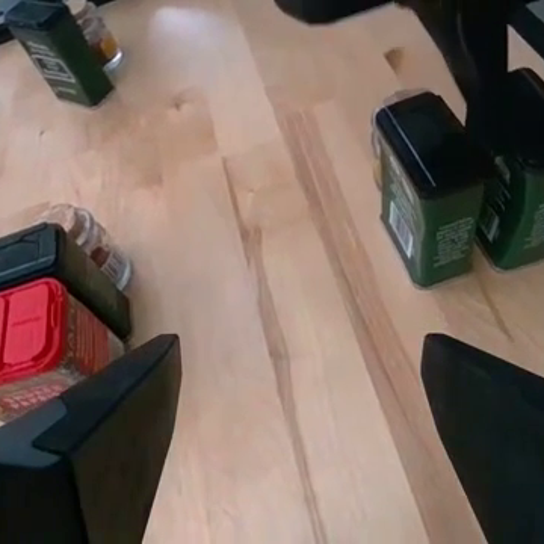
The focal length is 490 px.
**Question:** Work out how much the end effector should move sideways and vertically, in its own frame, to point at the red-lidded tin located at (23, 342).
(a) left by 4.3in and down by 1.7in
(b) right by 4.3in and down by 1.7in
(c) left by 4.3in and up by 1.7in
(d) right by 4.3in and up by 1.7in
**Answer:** (a) left by 4.3in and down by 1.7in

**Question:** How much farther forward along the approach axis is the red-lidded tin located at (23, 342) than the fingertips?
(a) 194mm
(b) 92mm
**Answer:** (b) 92mm

